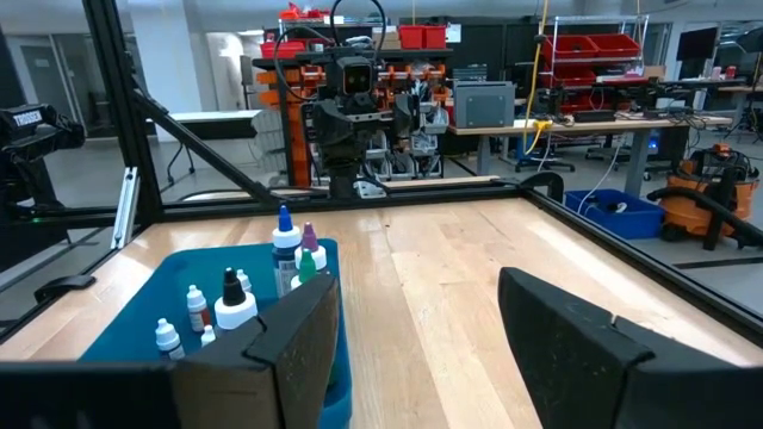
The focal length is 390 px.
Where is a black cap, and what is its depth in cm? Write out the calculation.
Location: (234, 297)
Edge pixels: (234, 272), (234, 305)
Size in the image = 305 - 272 = 33 px
Real size ~ 2.3 cm
Depth = focal length * real size / size in the image = 390 * 2.3 / 33 = 27.2 cm
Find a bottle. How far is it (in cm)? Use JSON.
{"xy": [168, 339], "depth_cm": 33.0}
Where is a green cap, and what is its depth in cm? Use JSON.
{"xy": [308, 263], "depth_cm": 29.2}
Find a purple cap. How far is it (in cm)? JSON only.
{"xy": [308, 234], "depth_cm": 33.7}
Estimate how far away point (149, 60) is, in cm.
399.2
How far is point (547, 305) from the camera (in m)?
0.079
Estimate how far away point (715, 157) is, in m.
2.297
